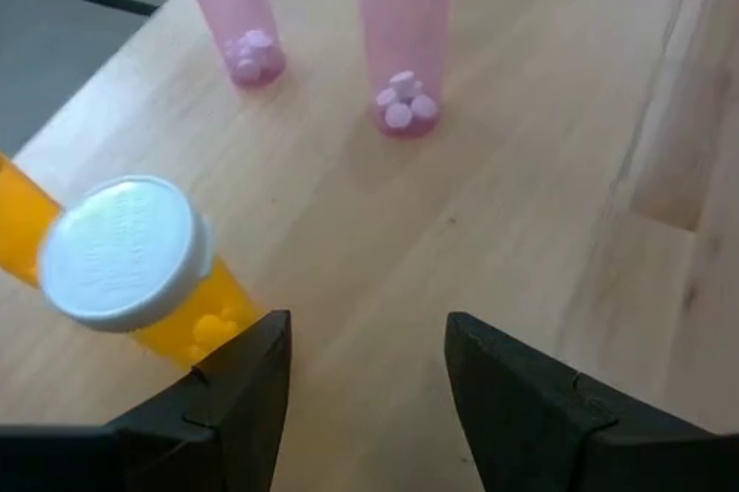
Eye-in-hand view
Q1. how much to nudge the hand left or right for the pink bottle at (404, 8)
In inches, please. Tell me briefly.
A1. Just about 0.3 inches right.

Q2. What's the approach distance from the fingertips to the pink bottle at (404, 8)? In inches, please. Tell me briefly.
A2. Close to 1.6 inches.

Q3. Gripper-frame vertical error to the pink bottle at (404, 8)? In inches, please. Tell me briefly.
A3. Approximately 2.9 inches up.

